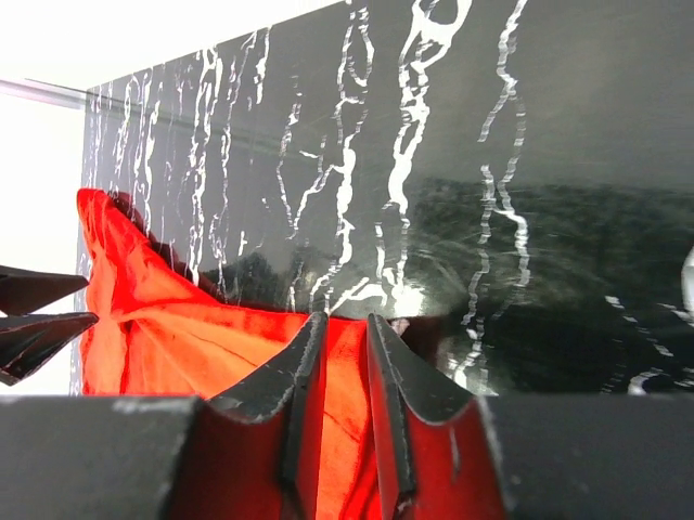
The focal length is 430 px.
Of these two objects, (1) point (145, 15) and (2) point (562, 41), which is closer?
(2) point (562, 41)

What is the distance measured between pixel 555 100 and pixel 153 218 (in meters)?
0.38

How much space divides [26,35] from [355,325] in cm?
42.8

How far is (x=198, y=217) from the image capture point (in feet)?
1.06

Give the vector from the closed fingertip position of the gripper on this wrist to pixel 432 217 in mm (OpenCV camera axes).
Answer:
(32, -37, 9)

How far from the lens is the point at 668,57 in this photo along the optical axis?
0.10 m

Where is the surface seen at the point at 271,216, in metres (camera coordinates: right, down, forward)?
(-0.046, -0.028, 0.244)

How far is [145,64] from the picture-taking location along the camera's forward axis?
419 mm

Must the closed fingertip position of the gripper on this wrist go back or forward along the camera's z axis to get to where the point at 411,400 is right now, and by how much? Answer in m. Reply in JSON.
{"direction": "back", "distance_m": 0.074}

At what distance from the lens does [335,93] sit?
20.2 centimetres

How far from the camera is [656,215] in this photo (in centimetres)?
10.6

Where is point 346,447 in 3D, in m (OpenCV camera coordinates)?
(-0.002, 0.074, 0.170)

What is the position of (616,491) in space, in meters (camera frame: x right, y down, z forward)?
(0.019, 0.016, 0.030)

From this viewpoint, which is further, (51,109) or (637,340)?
(51,109)

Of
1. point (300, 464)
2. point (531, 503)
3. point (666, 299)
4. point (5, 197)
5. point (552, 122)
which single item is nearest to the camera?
point (531, 503)

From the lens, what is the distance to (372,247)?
0.598 ft

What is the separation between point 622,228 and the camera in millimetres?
111

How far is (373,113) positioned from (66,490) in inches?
6.92

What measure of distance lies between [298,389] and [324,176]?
142 millimetres

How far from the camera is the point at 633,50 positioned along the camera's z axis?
0.11m

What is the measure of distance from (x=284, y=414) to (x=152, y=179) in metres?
0.41

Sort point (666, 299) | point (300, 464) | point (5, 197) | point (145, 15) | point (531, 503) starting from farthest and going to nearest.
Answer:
1. point (5, 197)
2. point (145, 15)
3. point (666, 299)
4. point (300, 464)
5. point (531, 503)

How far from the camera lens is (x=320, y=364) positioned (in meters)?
0.10

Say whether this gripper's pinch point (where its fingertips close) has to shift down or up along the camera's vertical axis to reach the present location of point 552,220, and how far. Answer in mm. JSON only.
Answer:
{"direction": "up", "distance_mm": 32}

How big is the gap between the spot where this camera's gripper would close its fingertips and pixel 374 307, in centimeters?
3.4

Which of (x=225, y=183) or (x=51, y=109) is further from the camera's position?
(x=51, y=109)

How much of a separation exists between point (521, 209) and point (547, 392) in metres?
0.06
